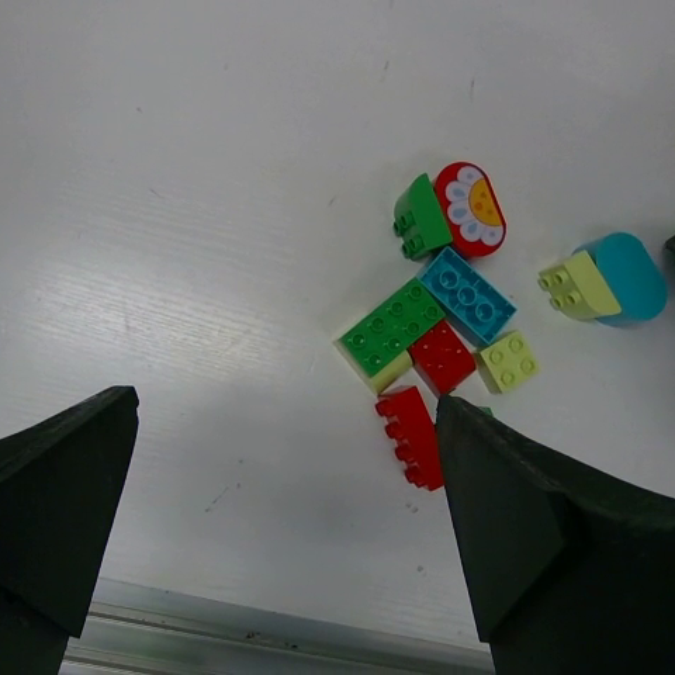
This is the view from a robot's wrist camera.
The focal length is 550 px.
Prompt: the little yellow-green brick at [578, 288] how wide
Response: Close to 1.5 inches.

Prompt: Need depth of the little yellow-green brick at [578, 288] from the camera.
Response: Approximately 14.1 inches.

Prompt: Could you work out the distance between the teal-blue lego at [622, 259] and the red lego at [409, 428]?
Response: My estimate is 7.2 inches.

